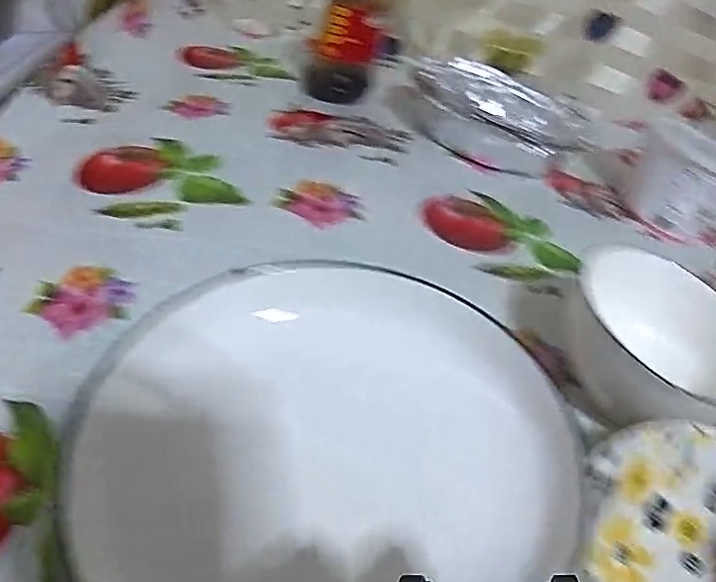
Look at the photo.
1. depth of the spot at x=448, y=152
51.9 centimeters.
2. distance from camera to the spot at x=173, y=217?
36.5 centimeters.
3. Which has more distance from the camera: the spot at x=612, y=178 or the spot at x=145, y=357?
The spot at x=612, y=178.
